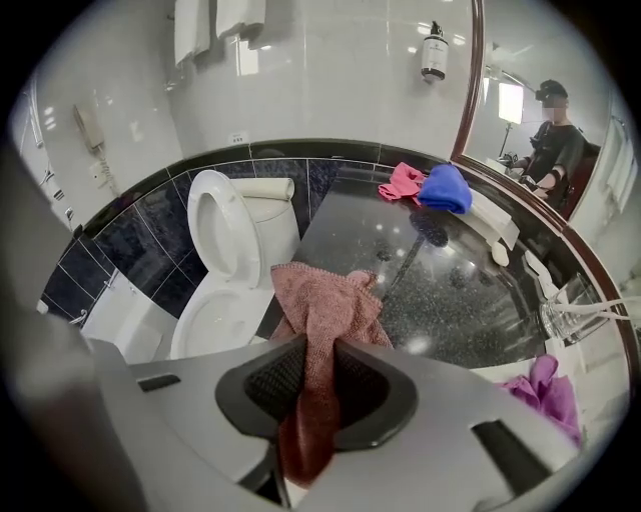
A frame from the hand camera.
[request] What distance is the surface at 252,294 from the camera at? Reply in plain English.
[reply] The camera is separated from the surface at 252,294 by 58.2 centimeters.
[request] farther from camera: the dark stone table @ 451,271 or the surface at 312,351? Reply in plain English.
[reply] Checking the dark stone table @ 451,271 against the surface at 312,351, the farther from the camera turns out to be the dark stone table @ 451,271.
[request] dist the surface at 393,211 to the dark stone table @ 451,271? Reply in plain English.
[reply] The vector from the surface at 393,211 to the dark stone table @ 451,271 has a length of 15.5 centimeters.
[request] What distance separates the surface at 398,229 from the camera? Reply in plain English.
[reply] Measured from the camera, the surface at 398,229 is 23.0 centimeters away.
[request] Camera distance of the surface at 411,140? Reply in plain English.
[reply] The distance from the camera to the surface at 411,140 comes out to 34.7 centimeters.
